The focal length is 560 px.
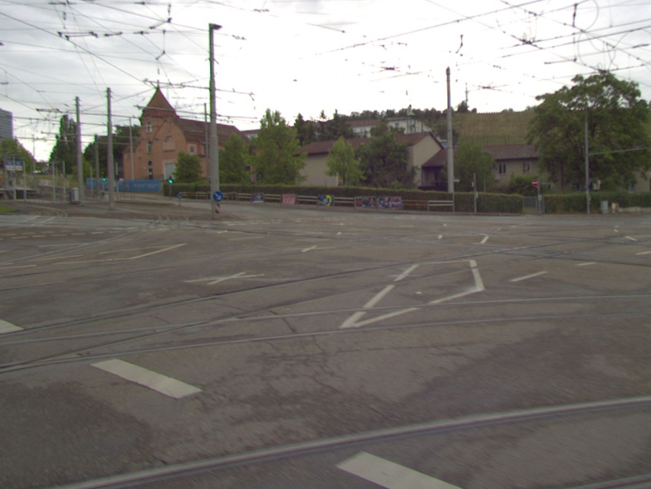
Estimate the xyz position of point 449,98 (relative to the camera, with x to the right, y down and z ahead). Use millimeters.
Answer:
(10926, -12467, 47568)

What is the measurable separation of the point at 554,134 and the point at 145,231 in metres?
56.6

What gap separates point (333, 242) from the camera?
1037cm

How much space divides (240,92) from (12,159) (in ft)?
169

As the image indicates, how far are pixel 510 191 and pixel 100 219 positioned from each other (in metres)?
41.0

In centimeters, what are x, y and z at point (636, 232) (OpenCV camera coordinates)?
(860, -31, 1471)

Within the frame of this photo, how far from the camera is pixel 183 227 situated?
1271 cm

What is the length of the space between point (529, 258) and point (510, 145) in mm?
64863

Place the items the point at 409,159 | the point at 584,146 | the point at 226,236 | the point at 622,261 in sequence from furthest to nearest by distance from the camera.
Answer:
the point at 409,159 > the point at 584,146 > the point at 226,236 > the point at 622,261

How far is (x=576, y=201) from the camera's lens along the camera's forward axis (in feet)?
174

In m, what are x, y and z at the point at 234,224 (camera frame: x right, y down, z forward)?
(-2.17, -0.46, 13.64)

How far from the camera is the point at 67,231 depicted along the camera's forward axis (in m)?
11.2

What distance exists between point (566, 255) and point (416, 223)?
6944 mm

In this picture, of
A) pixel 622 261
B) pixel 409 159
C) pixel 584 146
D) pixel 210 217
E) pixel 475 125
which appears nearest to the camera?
pixel 622 261

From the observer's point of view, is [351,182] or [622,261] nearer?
[622,261]

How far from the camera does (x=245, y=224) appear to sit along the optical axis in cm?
1395

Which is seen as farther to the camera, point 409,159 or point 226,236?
point 409,159

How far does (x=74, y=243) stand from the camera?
373 inches

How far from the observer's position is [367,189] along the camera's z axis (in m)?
45.3

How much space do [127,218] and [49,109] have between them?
33.0m

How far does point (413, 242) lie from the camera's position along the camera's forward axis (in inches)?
416

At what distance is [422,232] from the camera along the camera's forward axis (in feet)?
42.4

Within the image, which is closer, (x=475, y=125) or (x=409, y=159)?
(x=475, y=125)
